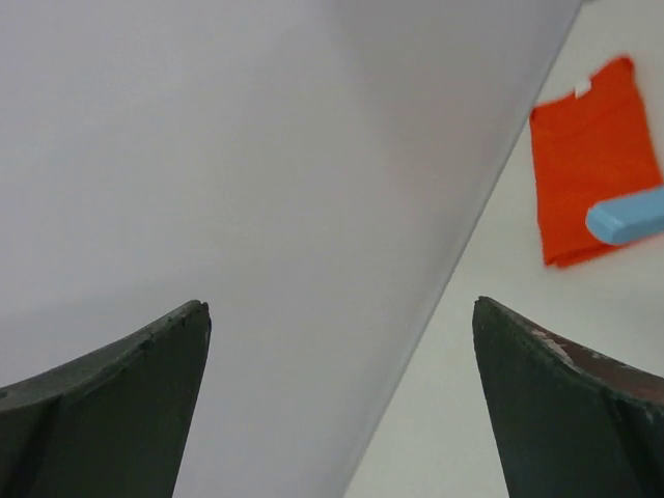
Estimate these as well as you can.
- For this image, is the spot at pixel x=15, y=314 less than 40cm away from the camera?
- No.
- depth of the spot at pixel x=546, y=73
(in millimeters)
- 781mm.
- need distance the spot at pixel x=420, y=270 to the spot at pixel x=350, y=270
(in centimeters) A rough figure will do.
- 13cm.
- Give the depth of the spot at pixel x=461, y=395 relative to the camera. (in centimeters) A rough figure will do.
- 62cm.
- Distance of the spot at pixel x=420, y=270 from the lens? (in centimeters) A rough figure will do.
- 78cm.
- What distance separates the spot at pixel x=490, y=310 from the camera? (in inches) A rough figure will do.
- 5in.
